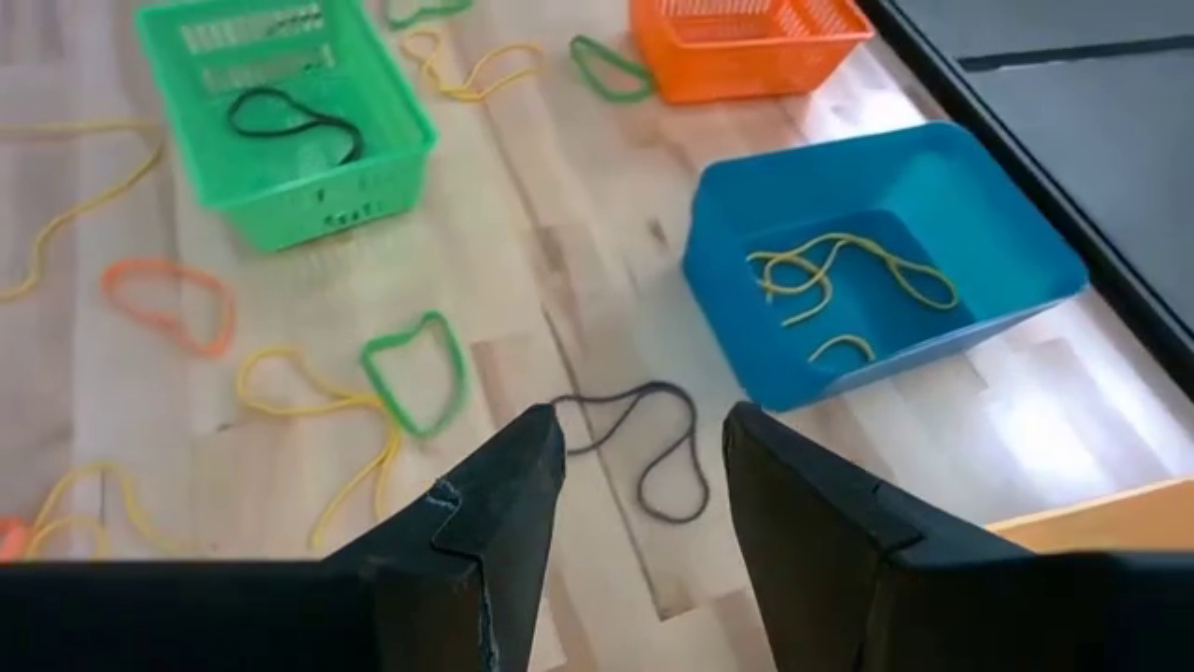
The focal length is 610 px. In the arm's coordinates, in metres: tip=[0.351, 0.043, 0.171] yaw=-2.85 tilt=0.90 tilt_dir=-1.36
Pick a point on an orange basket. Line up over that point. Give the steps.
Orange basket: pixel (728, 47)
Spot straight below the gripper: (576, 584)
Offset right in the image ≈ 0.088 m
Offset up in the image ≈ 0.310 m
Image right, in the arm's axes = (cos(yaw), sin(yaw)) = (cos(-2.85), sin(-2.85)) = (-0.958, -0.287)
Image up, in the arm's axes = (-sin(yaw), cos(yaw)) = (0.287, -0.958)
Move = offset right × image right + offset up × image up = 0.088 × (-0.958, -0.287) + 0.310 × (0.287, -0.958) = (0.005, -0.322) m
Goal = tip + move = (0.351, 0.043) + (0.005, -0.322) = (0.356, -0.279) m
Length of the move = √(0.005² + (-0.322)²) = 0.322 m
Lined up before moving (within 0.02 m)? 0.322 ≥ 0.02, so no
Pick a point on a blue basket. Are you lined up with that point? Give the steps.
Blue basket: pixel (909, 187)
Spot straight below the gripper: (576, 584)
Offset right in the image ≈ 0.209 m
Offset up in the image ≈ 0.237 m
Image right, in the arm's axes = (cos(yaw), sin(yaw)) = (cos(-2.85), sin(-2.85)) = (-0.958, -0.287)
Image up, in the arm's axes = (-sin(yaw), cos(yaw)) = (0.287, -0.958)
Move = offset right × image right + offset up × image up = 0.209 × (-0.958, -0.287) + 0.237 × (0.287, -0.958) = (-0.132, -0.287) m
Goal = tip + move = (0.351, 0.043) + (-0.132, -0.287) = (0.219, -0.244) m
Length of the move = √((-0.132)² + (-0.287)²) = 0.316 m
Lined up (within 0.02 m)? 0.316 ≥ 0.02, so no
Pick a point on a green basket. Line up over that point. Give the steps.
Green basket: pixel (301, 47)
Spot straight below the gripper: (576, 584)
Offset right in the image ≈ -0.178 m
Offset up in the image ≈ 0.302 m
Image right, in the arm's axes = (cos(yaw), sin(yaw)) = (cos(-2.85), sin(-2.85)) = (-0.958, -0.287)
Image up, in the arm's axes = (-sin(yaw), cos(yaw)) = (0.287, -0.958)
Move = offset right × image right + offset up × image up = -0.178 × (-0.958, -0.287) + 0.302 × (0.287, -0.958) = (0.257, -0.238) m
Goal = tip + move = (0.351, 0.043) + (0.257, -0.238) = (0.608, -0.195) m
Length of the move = √(0.257² + (-0.238)²) = 0.350 m
Lined up before moving (within 0.02 m)? 0.350 ≥ 0.02, so no
